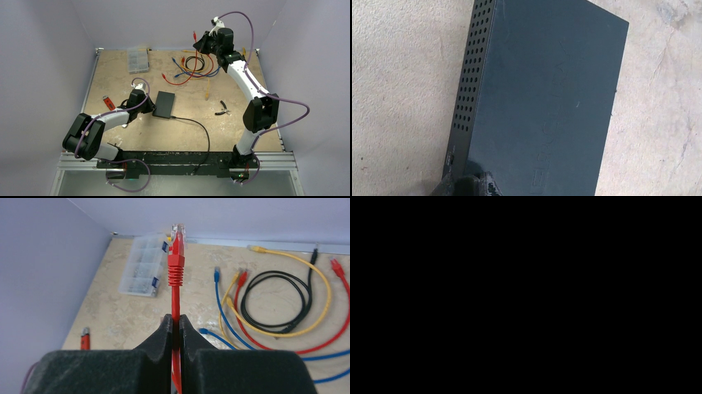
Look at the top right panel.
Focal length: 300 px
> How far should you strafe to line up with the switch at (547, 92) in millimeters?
42 right
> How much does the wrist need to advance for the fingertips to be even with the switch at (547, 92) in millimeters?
42
